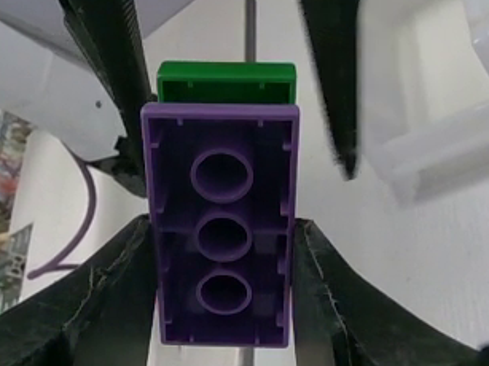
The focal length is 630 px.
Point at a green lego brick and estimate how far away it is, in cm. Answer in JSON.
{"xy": [182, 81], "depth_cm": 13.8}
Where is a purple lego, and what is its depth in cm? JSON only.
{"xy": [222, 161], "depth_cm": 13.5}
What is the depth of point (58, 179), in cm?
101.0
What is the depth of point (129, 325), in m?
0.108
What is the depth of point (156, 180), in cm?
13.3
